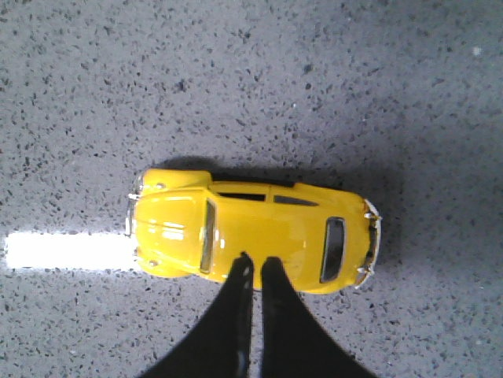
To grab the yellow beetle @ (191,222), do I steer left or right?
left
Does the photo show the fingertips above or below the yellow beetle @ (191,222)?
below
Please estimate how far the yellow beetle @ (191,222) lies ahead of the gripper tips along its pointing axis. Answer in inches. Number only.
1.7
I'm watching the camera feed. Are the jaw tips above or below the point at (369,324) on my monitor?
above
